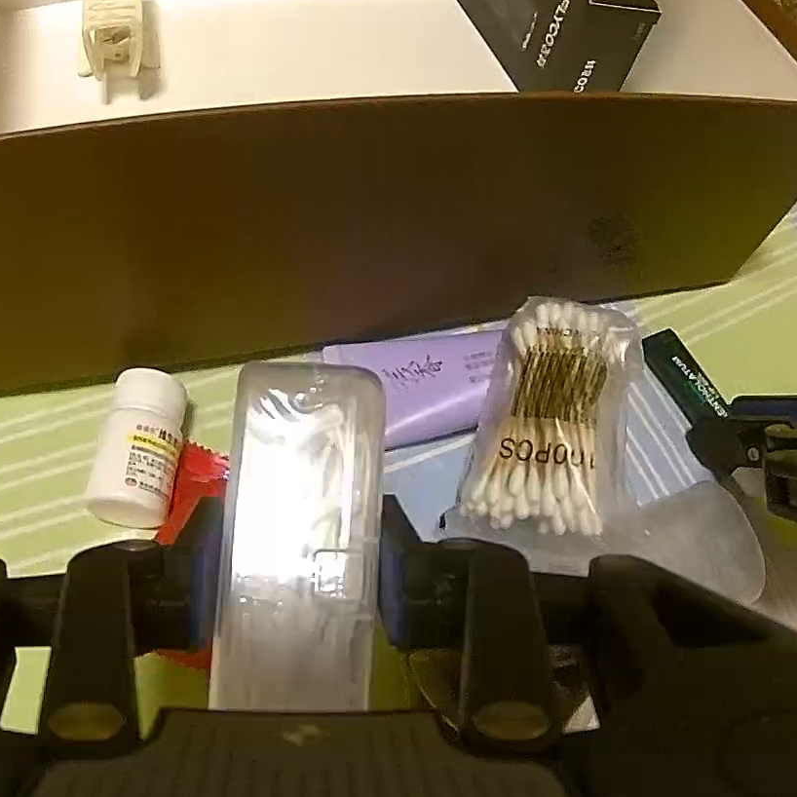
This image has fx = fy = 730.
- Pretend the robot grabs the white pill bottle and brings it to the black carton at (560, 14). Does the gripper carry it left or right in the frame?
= right
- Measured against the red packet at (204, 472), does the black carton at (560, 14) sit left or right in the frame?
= right
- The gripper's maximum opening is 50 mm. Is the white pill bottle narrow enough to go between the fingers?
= yes
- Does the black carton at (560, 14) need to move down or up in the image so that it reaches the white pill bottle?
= down
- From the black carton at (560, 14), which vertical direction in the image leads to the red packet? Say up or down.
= down
